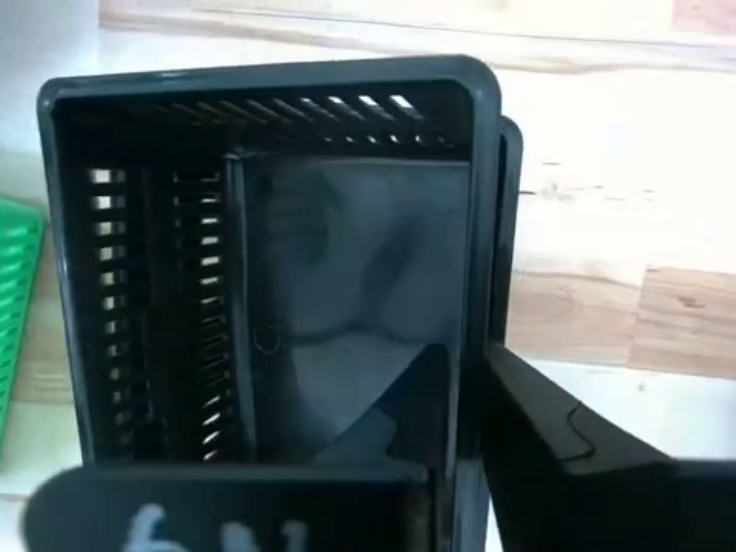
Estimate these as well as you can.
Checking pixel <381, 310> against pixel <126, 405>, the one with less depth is pixel <126, 405>.
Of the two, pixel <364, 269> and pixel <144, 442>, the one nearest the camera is pixel <144, 442>.
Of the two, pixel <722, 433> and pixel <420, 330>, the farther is pixel <722, 433>.
